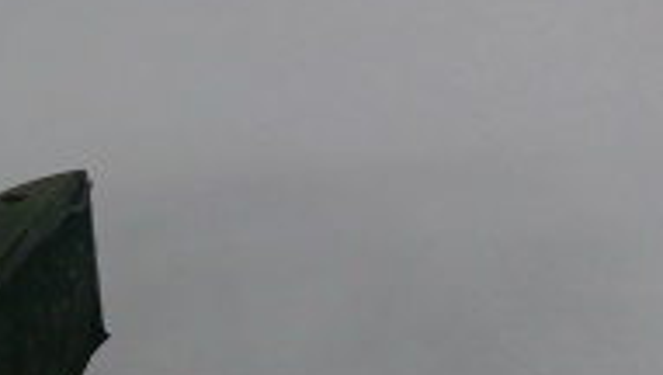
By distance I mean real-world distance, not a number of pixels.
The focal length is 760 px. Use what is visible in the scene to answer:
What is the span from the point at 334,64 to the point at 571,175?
66mm

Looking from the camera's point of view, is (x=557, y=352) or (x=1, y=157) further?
(x=1, y=157)

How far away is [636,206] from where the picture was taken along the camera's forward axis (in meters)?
0.171

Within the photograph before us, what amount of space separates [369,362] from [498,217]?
0.153ft

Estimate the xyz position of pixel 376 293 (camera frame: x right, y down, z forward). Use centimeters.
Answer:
(0.9, 2.2, 15.5)

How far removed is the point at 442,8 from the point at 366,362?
0.113 meters

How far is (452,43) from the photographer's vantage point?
0.206m

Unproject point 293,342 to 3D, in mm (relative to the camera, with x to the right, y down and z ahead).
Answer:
(-8, 30, 147)

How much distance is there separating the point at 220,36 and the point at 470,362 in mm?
111

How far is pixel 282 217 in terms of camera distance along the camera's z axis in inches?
6.56

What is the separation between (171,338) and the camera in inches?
5.78

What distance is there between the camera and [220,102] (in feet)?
0.618

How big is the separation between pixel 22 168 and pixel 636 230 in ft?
0.459

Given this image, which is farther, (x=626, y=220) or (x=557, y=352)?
(x=626, y=220)

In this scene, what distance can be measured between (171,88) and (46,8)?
0.050 m

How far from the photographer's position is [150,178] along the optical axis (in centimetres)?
17.2

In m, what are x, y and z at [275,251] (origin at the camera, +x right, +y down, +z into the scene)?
(-0.012, 0.014, 0.161)

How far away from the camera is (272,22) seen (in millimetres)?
209

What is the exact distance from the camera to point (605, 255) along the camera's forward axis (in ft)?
0.532

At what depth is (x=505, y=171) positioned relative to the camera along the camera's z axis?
177mm
